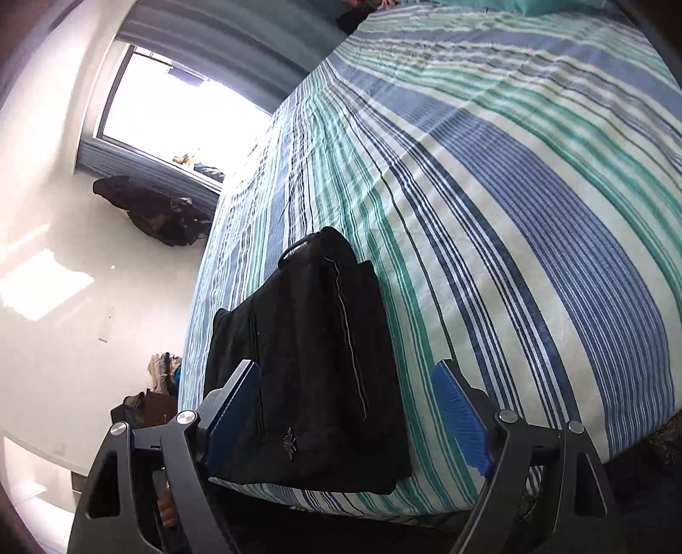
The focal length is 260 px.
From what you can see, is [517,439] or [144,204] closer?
[517,439]

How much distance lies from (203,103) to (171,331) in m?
2.68

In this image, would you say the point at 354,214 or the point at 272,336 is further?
the point at 354,214

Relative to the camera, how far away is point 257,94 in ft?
5.58

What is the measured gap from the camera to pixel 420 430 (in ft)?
0.47

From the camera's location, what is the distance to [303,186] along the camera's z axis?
0.45 m

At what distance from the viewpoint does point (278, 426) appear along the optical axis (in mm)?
174

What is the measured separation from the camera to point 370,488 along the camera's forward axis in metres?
0.13

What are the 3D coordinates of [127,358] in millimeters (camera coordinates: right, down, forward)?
(-1720, 520, 1512)

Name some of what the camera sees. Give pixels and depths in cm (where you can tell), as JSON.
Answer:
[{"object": "pants", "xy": [311, 362], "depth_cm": 16.2}, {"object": "bright window", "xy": [171, 107]}, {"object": "small silver ornament", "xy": [290, 443], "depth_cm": 15.9}]

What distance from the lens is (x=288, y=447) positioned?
0.16 m

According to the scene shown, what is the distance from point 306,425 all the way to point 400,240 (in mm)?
160

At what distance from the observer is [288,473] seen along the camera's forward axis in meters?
0.15

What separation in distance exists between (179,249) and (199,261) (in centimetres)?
26.0

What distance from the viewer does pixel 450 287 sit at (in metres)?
0.16

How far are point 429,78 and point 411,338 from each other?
383 mm

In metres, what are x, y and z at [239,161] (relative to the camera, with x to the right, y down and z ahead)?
(-0.709, -0.894, 1.518)

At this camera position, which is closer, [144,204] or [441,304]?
[441,304]
